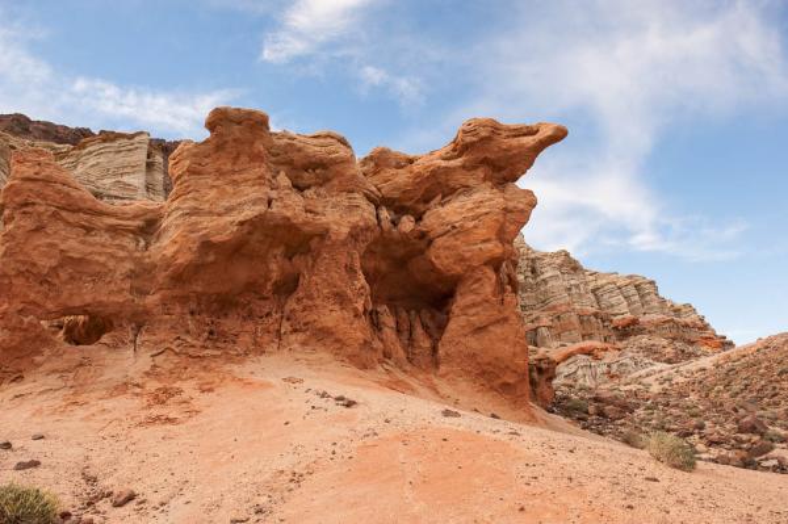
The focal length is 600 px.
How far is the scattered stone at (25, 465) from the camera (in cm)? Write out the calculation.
Edges: (13, 467), (41, 463)
Physical span ~ 37.6 cm
Span in pixels = sqrt((41 - 13)**2 + (467 - 463)**2) = 28 px
Distance from the camera = focal length * physical span / span in pixels = 600 * 37.6 / 28 = 805.7 cm
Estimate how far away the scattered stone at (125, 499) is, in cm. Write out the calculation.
Edges: (111, 504), (133, 490)
Physical span ~ 32.0 cm
Span in pixels = sqrt((133 - 111)**2 + (504 - 490)**2) = 26 px
Distance from the camera = focal length * physical span / span in pixels = 600 * 32.0 / 26 = 738.5 cm
